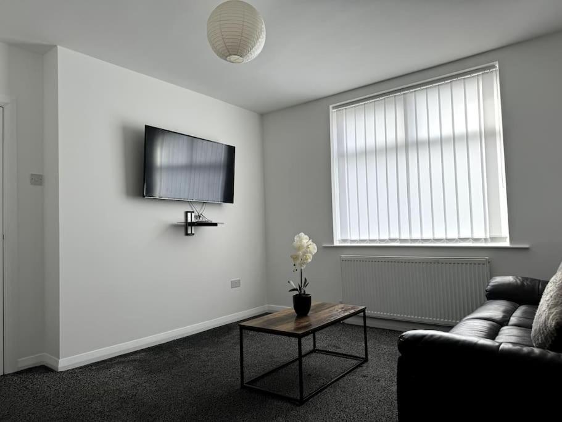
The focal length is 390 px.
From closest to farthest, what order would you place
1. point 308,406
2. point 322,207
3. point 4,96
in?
point 308,406, point 4,96, point 322,207

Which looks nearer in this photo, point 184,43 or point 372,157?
point 184,43

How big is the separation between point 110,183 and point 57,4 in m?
1.49

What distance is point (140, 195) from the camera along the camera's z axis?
3.88 meters

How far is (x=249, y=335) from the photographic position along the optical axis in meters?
3.97

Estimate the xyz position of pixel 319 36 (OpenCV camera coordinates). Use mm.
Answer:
(319, -1458, 3256)

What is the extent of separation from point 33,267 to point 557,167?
177 inches

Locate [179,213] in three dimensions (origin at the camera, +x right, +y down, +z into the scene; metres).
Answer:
(-1.10, 0.03, 4.22)

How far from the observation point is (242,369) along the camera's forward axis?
8.63 feet

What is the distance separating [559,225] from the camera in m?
3.26

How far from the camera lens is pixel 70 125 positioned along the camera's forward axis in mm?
3355

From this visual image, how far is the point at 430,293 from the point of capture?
12.6 feet

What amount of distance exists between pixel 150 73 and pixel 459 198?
3311mm

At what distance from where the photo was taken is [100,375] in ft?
9.91

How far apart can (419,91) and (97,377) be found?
3954 millimetres

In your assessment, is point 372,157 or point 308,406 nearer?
point 308,406

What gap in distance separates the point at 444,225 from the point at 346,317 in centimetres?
168

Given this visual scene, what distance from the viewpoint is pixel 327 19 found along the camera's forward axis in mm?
3002

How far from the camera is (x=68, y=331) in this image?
3219mm

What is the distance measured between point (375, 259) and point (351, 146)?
1338mm

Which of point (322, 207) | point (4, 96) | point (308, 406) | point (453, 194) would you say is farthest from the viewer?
point (322, 207)

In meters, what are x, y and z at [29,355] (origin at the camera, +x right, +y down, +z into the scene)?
(-2.09, 1.20, 3.24)

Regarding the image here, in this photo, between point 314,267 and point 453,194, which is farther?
point 314,267
